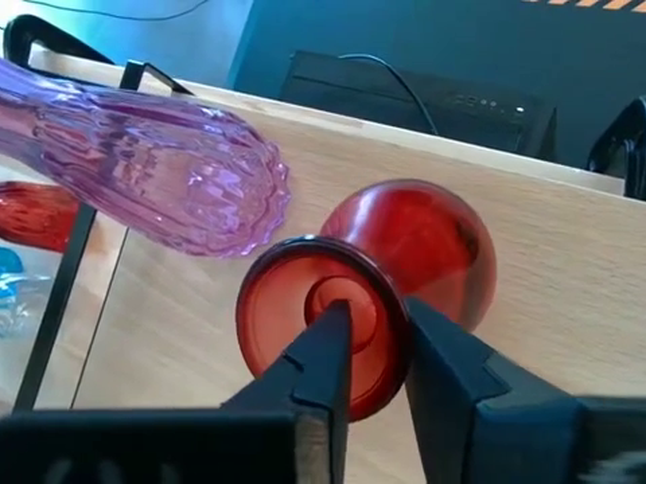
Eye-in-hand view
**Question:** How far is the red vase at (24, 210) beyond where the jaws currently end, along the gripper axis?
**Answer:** 28.5 centimeters

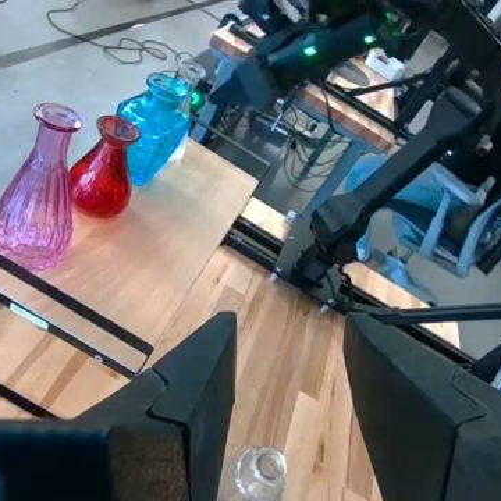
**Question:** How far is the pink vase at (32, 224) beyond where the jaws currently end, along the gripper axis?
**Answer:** 27.6 centimeters

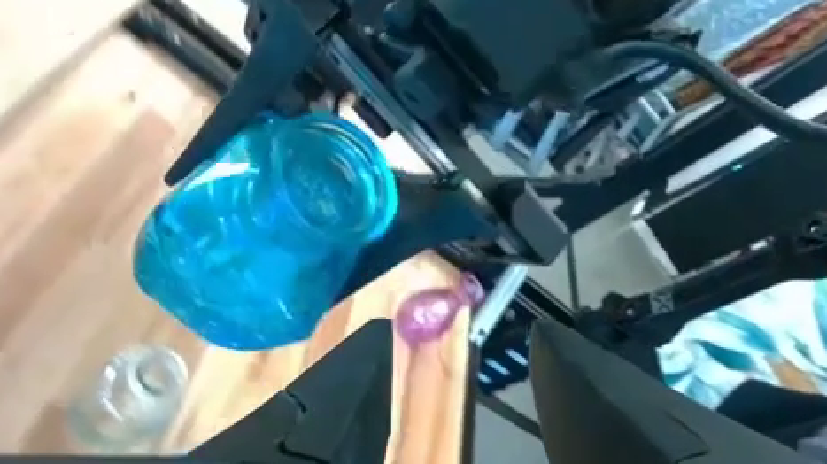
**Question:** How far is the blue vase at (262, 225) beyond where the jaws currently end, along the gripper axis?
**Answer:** 8.1 centimeters

